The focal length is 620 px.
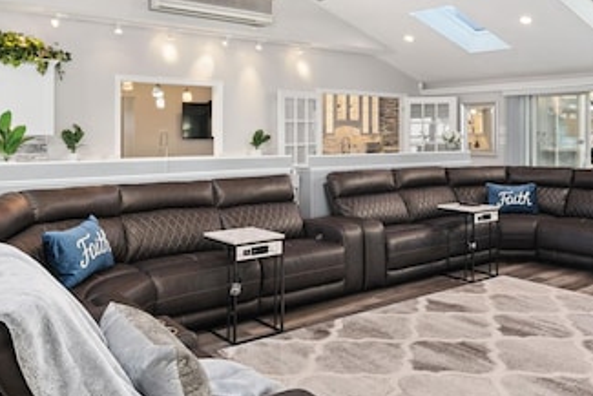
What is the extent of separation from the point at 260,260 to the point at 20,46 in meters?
3.76

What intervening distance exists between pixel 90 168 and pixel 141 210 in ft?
1.65

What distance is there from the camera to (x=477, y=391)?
3.13m

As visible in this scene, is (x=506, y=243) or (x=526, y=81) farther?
(x=526, y=81)

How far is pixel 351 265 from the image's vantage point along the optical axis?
5.00 m

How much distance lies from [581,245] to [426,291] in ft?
5.65

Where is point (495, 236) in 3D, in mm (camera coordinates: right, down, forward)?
(1972, 381, 5967)

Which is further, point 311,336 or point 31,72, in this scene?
point 31,72

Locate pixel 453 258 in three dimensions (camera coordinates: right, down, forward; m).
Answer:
(1.50, 0.57, 5.78)

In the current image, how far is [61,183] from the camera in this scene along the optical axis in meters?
4.71

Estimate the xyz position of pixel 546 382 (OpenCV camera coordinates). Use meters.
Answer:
(1.35, 1.00, 3.20)

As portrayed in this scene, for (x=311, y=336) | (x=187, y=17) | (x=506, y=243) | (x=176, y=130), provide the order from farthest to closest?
(x=176, y=130) → (x=187, y=17) → (x=506, y=243) → (x=311, y=336)

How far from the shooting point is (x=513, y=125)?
9.18m

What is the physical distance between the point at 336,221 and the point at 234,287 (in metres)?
1.39

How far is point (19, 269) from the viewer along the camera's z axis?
1705 millimetres

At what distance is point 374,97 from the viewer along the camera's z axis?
32.7 ft

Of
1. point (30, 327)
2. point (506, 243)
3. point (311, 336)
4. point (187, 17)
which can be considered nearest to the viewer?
point (30, 327)

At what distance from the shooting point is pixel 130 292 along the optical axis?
3.81 meters

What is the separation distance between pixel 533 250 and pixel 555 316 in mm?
1930

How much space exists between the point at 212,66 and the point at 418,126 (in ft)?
11.1

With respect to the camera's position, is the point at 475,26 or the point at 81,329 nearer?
the point at 81,329

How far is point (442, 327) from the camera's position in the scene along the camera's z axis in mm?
4177

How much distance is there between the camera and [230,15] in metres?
7.60
